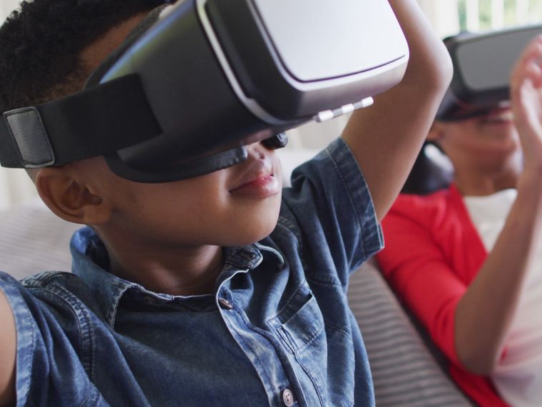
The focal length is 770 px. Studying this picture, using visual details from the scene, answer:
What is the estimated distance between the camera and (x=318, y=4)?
0.49 metres

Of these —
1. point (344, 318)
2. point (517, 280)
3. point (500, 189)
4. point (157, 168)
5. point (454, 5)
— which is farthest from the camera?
point (454, 5)

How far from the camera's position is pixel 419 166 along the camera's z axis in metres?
1.48

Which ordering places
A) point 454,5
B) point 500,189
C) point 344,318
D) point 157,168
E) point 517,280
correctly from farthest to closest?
1. point 454,5
2. point 500,189
3. point 517,280
4. point 344,318
5. point 157,168

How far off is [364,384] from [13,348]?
1.24ft

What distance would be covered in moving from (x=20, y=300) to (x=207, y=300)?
0.18m

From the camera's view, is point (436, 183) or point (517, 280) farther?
point (436, 183)

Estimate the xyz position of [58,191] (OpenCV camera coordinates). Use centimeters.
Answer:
(-18, -1, 65)

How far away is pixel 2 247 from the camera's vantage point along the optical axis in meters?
1.15

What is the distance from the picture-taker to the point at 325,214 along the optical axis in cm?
80

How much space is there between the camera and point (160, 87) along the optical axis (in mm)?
499

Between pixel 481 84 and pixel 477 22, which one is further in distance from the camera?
pixel 477 22

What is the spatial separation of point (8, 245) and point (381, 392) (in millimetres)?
599

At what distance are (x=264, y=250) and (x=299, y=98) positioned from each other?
303 millimetres

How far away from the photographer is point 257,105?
47 centimetres

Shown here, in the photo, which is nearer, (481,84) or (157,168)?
(157,168)

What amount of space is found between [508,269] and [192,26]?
73 centimetres

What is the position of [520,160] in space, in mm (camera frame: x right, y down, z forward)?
(458, -79, 1407)

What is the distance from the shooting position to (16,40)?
0.64m

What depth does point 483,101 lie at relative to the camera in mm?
1243

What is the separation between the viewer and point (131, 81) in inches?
20.4

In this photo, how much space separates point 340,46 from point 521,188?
68cm

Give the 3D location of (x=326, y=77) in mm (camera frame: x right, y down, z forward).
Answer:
(35, -78, 475)
